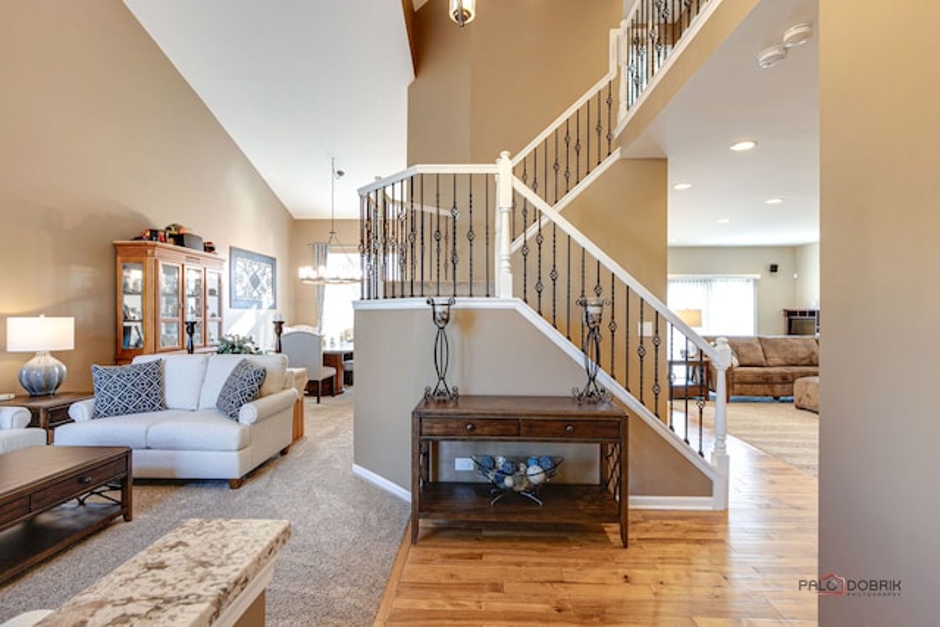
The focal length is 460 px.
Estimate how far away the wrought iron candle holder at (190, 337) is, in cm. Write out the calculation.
Opposite edges: (190, 320), (190, 354)
True span ~ 39.0 cm
Apparent span = 354 - 320 = 34 px
Distance from the camera = focal length * true span / apparent span = 460 * 39.0 / 34 = 527.6 cm
